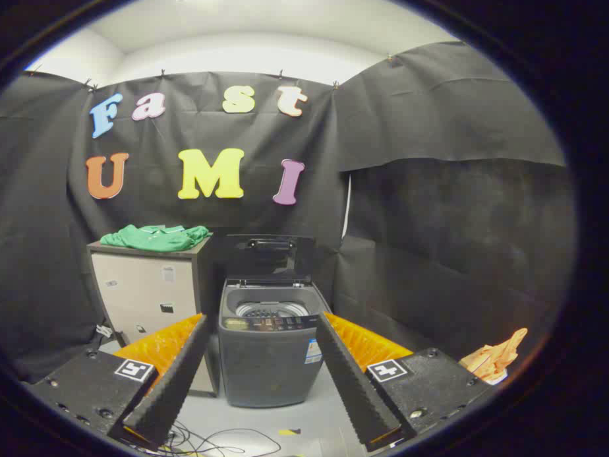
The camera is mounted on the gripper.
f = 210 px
1. Range to the dark grey top-loading washing machine in inches? Tell me briefly.
Roughly 22.8 inches.
2. Please tell me the depth of the tape measure as seen from the camera. Give it in inches. Answer in a sentence.
No tape measure in view, so I can't say.
3. Tell me which of pixel (289, 348) and pixel (152, 111) sits nearer to the lens. Tell me briefly.
pixel (289, 348)
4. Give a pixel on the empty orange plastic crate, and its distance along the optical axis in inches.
This image doesn't seem to have an empty orange plastic crate in it.
5. Pixel (325, 304) — depth in inches? Tell me briefly.
Roughly 28.9 inches from the viewpoint.
6. Where in the image do you see the crumpled green polo-type garment, and how far from the camera (in inches)?
(157, 237), 21.5 inches
